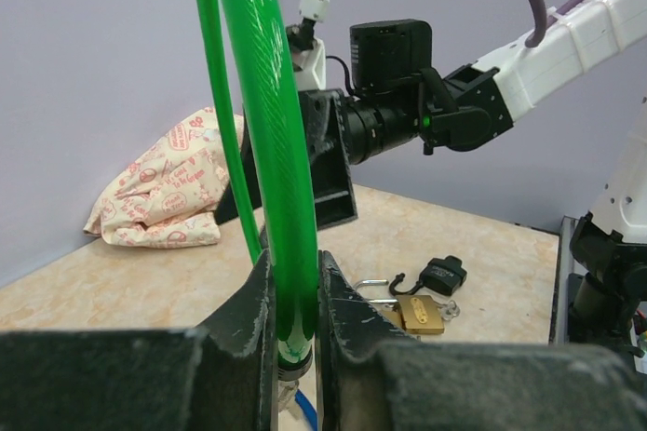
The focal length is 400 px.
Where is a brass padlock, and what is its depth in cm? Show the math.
Pixel: (416, 307)
Edge pixels: (400, 314), (439, 314)
Apparent span = 439 − 400 = 39 px
Actual span ≈ 5.3 cm
Distance from the camera = focal length × actual span ÷ apparent span = 400 × 5.3 ÷ 39 = 54.4 cm
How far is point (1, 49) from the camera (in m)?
0.54
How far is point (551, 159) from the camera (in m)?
0.77
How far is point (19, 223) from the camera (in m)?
0.62
